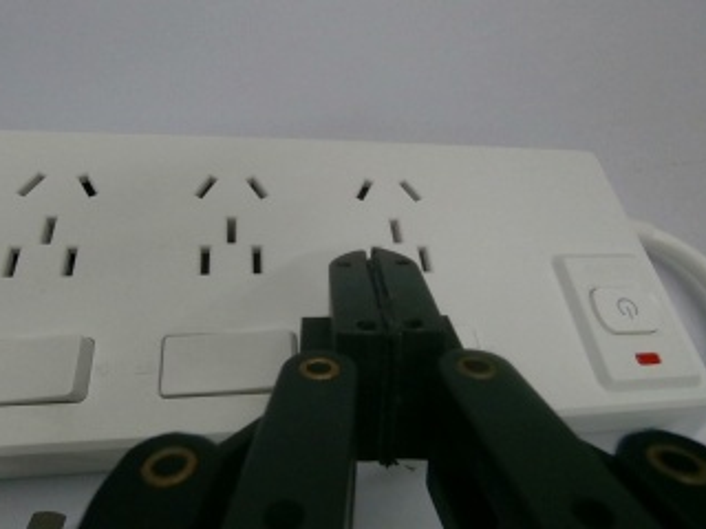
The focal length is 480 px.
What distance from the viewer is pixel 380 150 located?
0.483 ft

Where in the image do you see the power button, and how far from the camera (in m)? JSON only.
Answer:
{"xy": [627, 311], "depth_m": 0.130}

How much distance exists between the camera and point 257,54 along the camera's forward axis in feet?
0.66

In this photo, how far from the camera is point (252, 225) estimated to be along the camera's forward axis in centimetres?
12.4

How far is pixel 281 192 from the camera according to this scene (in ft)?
0.43

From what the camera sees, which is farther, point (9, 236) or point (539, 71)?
point (539, 71)

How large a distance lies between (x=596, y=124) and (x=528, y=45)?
0.06 metres

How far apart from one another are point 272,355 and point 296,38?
160 millimetres

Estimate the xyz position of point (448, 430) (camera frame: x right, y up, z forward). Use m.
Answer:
(0.014, -0.024, 0.071)

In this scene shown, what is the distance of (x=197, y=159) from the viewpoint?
5.20 inches

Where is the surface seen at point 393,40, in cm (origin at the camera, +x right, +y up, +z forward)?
(1.8, 10.3, 22.2)

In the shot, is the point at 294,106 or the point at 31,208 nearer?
the point at 31,208

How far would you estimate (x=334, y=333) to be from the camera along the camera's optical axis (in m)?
0.08

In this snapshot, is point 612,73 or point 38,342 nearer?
point 38,342

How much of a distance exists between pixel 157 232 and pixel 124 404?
43 mm

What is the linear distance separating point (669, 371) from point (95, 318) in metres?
0.14

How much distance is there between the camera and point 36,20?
0.612ft

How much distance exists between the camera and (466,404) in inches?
2.57
